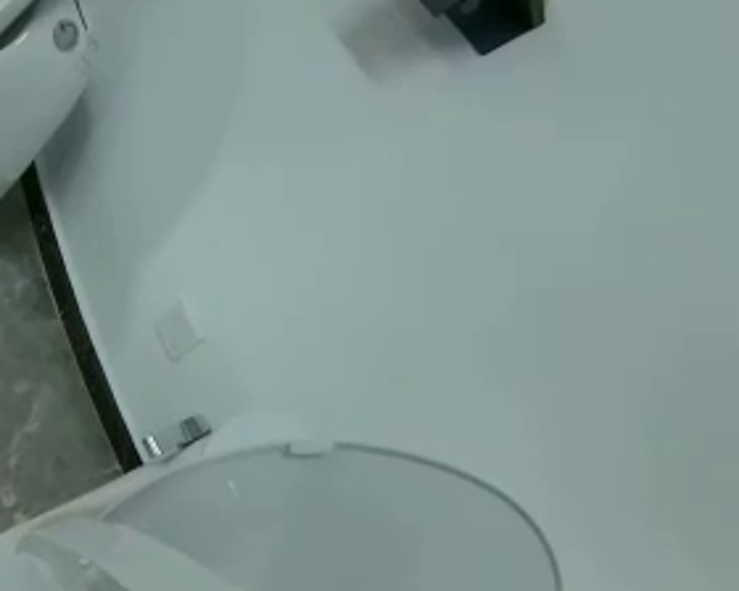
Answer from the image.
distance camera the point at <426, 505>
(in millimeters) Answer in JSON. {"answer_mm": 240}
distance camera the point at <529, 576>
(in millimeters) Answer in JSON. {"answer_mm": 221}
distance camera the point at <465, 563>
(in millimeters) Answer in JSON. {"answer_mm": 229}
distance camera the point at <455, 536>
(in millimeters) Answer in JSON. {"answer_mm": 233}
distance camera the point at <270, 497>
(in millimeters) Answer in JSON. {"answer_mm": 253}
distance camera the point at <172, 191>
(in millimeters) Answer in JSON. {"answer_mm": 720}
